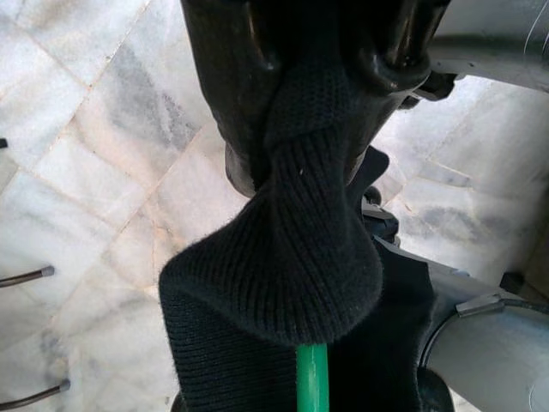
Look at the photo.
Query: Distance between point (105, 256) and point (184, 167) please
[centimetres] Just the number.
Result: 32.5
Query: Report the depth value at point (159, 244). [centimetres] Just the number.
Result: 88.3
Query: Could you estimate how far point (184, 167) is from the camera in centimetres? Just the number.
Result: 82.1
Query: Point (39, 397) and point (456, 167): distance in centimetres? Just the number.
Result: 128.5
